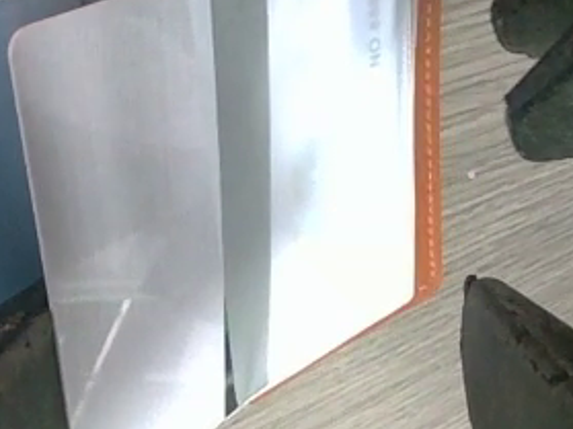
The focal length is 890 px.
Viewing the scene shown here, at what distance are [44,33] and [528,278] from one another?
0.170m

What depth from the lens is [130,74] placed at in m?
0.124

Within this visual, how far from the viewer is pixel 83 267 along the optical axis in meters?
0.128

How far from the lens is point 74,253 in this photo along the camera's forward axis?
12.6 cm

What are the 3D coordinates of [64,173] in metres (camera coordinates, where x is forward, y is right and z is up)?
(0.121, -0.030, 0.006)

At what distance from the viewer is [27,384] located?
0.377 feet

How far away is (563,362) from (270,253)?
0.228 feet

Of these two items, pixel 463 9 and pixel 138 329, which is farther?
pixel 463 9

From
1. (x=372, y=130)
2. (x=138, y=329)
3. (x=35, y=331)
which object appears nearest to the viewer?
(x=35, y=331)

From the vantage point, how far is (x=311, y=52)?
0.150m

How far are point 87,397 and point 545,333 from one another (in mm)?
69

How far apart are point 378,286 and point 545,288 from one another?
0.080 m

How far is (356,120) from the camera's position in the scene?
0.165 meters

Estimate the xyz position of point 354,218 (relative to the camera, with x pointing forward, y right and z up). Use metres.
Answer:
(0.176, 0.013, -0.001)

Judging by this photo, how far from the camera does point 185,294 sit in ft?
0.480

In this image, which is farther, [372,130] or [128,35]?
[372,130]

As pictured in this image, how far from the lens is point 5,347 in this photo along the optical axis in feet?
0.354

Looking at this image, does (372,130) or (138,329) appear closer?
(138,329)

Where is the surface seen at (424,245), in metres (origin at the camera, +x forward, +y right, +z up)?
(0.207, 0.032, -0.007)

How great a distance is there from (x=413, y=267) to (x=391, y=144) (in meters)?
0.041

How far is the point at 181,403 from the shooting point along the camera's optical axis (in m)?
0.156

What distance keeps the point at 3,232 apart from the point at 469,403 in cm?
7.7

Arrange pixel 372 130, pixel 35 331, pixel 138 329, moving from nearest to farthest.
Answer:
pixel 35 331, pixel 138 329, pixel 372 130
